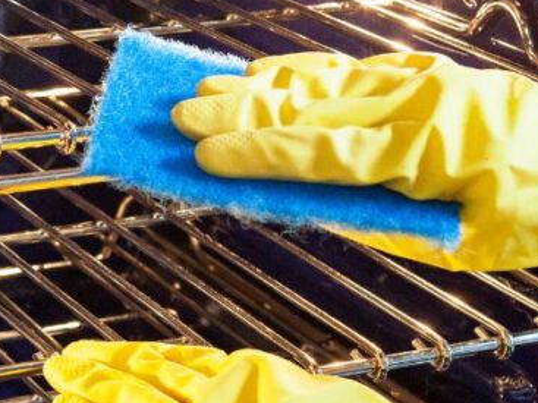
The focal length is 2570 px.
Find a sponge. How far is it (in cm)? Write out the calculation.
Position in the image: (175, 169)
Edge pixels: (101, 97), (450, 248)
Size in pixels = sqrt((450 - 101)^2 + (248 - 97)^2) = 380 px
Physical size ≈ 15.9 cm
Distance = focal length * physical size / size in pixels = 2570 * 15.9 / 380 = 107.5 cm
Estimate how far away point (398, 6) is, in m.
1.34
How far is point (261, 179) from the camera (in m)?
1.06
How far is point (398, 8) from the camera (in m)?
1.34
